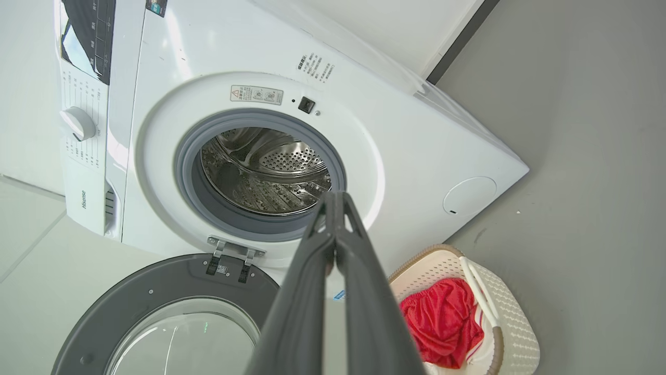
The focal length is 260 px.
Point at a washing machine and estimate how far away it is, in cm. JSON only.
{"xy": [239, 111], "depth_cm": 43.3}
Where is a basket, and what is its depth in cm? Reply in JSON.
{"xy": [505, 354], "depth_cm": 34.1}
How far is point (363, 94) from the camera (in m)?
0.40
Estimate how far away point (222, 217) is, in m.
0.61
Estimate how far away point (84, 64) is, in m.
0.37
